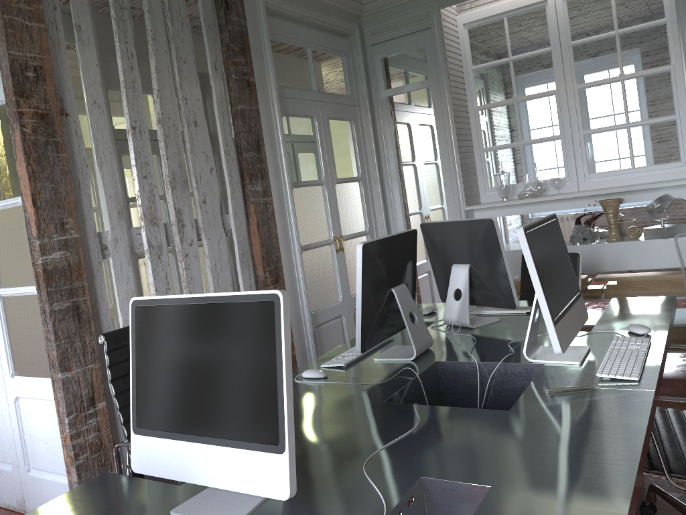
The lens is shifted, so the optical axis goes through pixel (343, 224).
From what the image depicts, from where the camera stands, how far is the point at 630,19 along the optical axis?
4.01m

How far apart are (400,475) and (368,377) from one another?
0.78m

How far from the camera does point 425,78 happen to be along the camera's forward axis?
4490 millimetres

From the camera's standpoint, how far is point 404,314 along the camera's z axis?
231 centimetres

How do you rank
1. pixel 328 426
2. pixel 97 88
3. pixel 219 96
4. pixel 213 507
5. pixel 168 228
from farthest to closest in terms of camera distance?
pixel 219 96
pixel 168 228
pixel 97 88
pixel 328 426
pixel 213 507

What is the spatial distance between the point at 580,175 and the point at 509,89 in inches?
32.8

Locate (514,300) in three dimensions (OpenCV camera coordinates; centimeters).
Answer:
(75, 33, 257)

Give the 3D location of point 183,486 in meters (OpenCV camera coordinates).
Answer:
(-0.40, 0.65, 1.48)

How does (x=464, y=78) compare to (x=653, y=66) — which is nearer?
(x=653, y=66)

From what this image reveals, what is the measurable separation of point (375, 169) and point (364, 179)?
124mm

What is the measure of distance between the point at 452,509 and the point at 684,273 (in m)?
3.08

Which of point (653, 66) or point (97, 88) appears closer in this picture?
point (97, 88)

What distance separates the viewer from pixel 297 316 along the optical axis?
11.8 feet

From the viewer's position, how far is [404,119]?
5254 mm

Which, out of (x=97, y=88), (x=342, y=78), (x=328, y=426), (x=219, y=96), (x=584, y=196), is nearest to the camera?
(x=328, y=426)

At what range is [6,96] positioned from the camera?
2.28 metres

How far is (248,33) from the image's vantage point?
3475 mm

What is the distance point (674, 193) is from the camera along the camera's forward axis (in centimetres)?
384

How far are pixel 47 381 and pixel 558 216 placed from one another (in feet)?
11.1

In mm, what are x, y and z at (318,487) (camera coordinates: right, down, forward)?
(-56, 607, 1368)

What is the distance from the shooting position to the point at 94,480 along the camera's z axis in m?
1.59

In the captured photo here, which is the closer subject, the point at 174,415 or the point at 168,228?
the point at 174,415

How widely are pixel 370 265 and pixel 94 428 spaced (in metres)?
1.31
